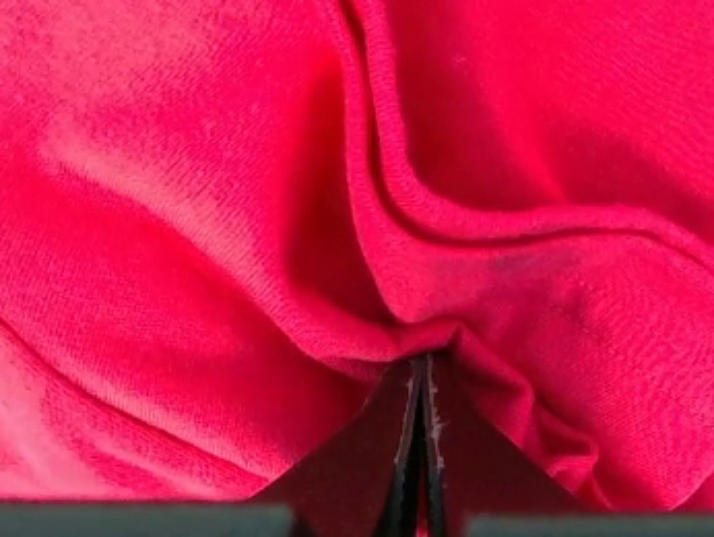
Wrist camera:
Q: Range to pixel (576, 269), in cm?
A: About 12.8 cm
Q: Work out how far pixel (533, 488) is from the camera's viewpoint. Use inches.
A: About 3.2 in
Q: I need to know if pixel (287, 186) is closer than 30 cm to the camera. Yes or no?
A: Yes
